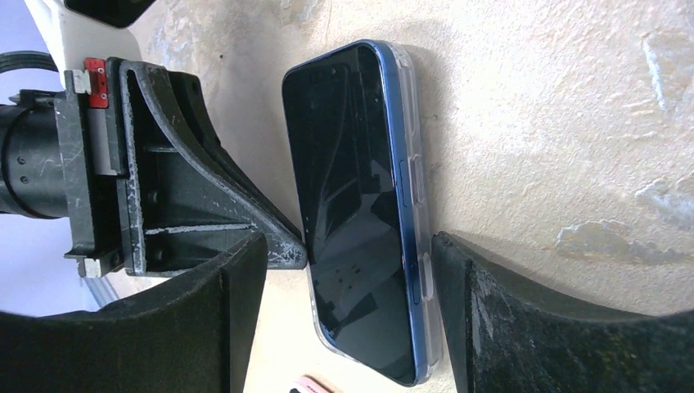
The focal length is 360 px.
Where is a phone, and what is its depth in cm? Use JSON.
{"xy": [348, 90], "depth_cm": 14.3}
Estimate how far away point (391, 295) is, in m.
0.15
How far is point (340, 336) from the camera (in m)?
0.18
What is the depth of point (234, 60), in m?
0.22
